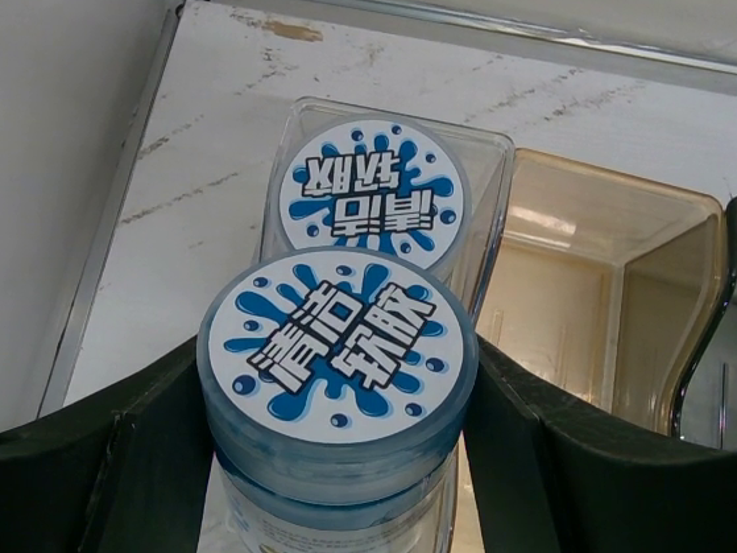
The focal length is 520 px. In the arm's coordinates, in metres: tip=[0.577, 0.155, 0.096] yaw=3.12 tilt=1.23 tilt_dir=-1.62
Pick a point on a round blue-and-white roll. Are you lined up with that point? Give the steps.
Round blue-and-white roll: at (335, 359)
Where the gripper would land if lowered vertically: (342, 342)
Offset right in the picture ≈ -0.003 m
Offset up in the picture ≈ -0.014 m
Picture right, in the arm's axes = (cos(yaw), sin(yaw)) = (cos(3.12), sin(3.12)) = (-1.000, 0.022)
Picture up, in the arm's axes = (-sin(yaw), cos(yaw)) = (-0.022, -1.000)
Move = offset right × picture right + offset up × picture up = -0.003 × (-1.000, 0.022) + (-0.014) × (-0.022, -1.000) = (0.003, 0.014) m
New position = tip + move = (0.577, 0.155) + (0.003, 0.014) = (0.580, 0.169) m
Distance to move = √(0.003² + 0.014²) = 0.014 m
Lined up (within 0.02 m)? 0.014 < 0.02, so yes
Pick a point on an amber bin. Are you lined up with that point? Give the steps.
Amber bin: at (595, 306)
Where the gripper would land if lowered vertically: (342, 342)
Offset right in the picture ≈ 0.118 m
Offset up in the picture ≈ 0.034 m
Picture right, in the arm's axes = (cos(yaw), sin(yaw)) = (cos(3.12), sin(3.12)) = (-1.000, 0.022)
Picture up, in the arm's axes = (-sin(yaw), cos(yaw)) = (-0.022, -1.000)
Move = offset right × picture right + offset up × picture up = 0.118 × (-1.000, 0.022) + 0.034 × (-0.022, -1.000) = (-0.119, -0.031) m
New position = tip + move = (0.577, 0.155) + (-0.119, -0.031) = (0.458, 0.124) m
Distance to move = √((-0.119)² + (-0.031)²) = 0.123 m
Lined up (within 0.02 m)? 0.123 ≥ 0.02, so no
